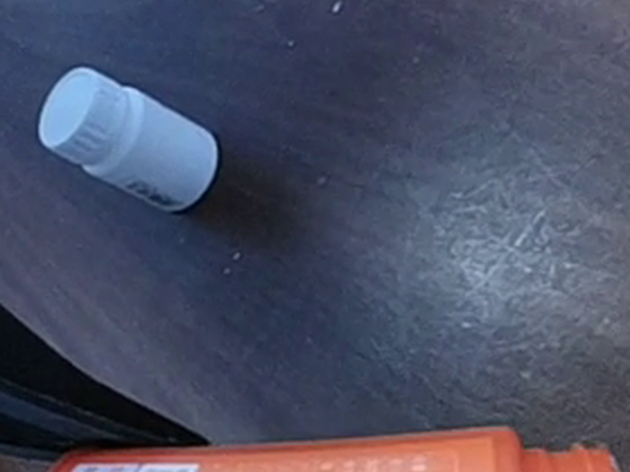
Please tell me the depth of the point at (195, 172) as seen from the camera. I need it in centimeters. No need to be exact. About 26 cm.
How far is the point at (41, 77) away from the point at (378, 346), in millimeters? About 259 mm.
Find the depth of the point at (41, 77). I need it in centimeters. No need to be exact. About 38 cm.
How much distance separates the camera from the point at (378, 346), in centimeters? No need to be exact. About 21 cm.
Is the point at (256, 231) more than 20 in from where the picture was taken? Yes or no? No.
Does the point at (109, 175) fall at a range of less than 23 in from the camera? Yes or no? Yes.
